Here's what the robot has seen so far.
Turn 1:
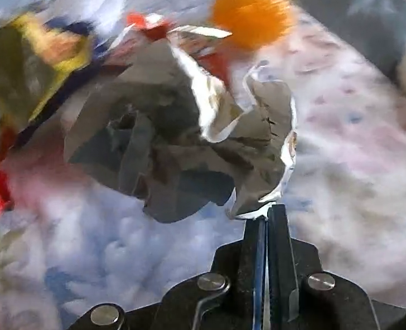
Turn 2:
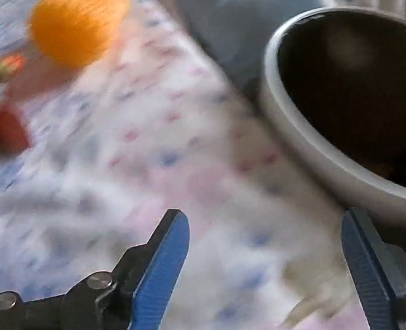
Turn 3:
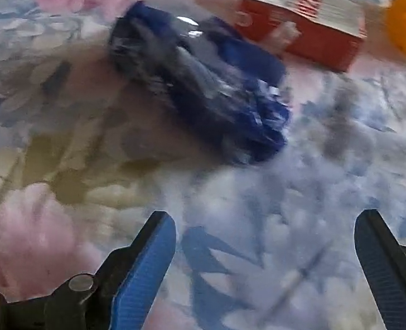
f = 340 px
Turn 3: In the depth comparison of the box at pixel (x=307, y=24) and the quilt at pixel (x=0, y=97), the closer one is the quilt.
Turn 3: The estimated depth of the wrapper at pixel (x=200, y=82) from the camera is 14 centimetres.
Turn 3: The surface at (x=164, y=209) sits 15 centimetres from the camera.
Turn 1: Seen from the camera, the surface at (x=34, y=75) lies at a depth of 15 centimetres.
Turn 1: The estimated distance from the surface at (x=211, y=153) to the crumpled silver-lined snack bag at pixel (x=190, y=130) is 1 centimetre.
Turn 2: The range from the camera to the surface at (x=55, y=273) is 15 centimetres.
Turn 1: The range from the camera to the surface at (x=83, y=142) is 11 centimetres.
